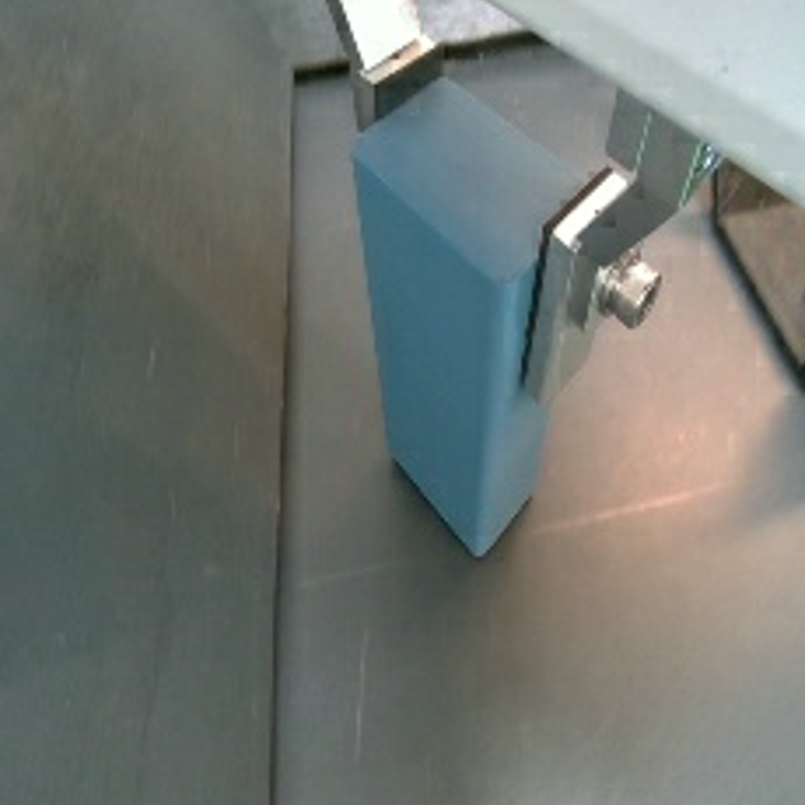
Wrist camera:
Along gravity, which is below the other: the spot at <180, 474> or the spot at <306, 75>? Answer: spot at <306, 75>
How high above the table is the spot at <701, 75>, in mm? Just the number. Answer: 144
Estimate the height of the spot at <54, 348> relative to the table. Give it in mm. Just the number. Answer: 66
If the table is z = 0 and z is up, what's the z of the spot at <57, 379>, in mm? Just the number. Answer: 63
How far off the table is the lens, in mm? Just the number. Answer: 178
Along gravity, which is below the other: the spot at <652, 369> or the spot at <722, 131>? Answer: spot at <652, 369>
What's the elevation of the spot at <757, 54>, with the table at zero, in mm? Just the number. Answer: 147
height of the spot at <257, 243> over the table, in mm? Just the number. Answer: 20
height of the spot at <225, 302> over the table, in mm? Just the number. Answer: 28
